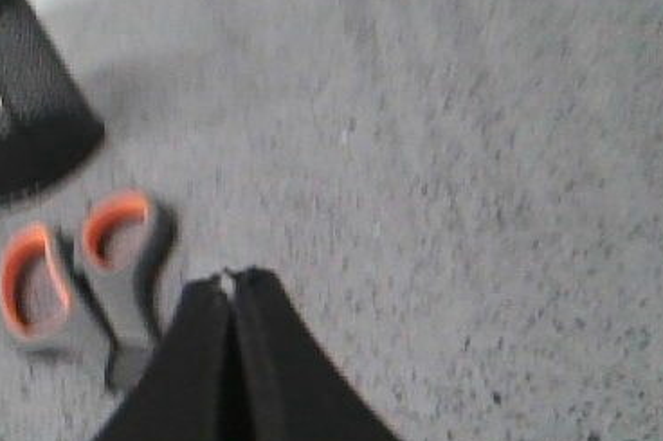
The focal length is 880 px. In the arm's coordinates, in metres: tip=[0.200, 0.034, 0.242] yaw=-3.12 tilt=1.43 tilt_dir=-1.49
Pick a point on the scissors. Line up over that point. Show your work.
Scissors: at (85, 305)
Spot straight below the gripper: below the image
Offset right in the image ~ -0.108 m
Offset up in the image ~ 0.163 m
Image right, in the arm's axes = (cos(yaw), sin(yaw)) = (cos(-3.12), sin(-3.12)) = (-1.000, -0.022)
Image up, in the arm's axes = (-sin(yaw), cos(yaw)) = (0.022, -1.000)
Move = offset right * image right + offset up * image up = -0.108 * (-1.000, -0.022) + 0.163 * (0.022, -1.000) = (0.112, -0.161) m
Goal = tip + move = (0.200, 0.034) + (0.112, -0.161) = (0.312, -0.127) m
Distance to move = sqrt(0.112**2 + (-0.161)**2) = 0.196 m
Lined up to begin with (within 0.02 m)? 0.196 >= 0.02, so no
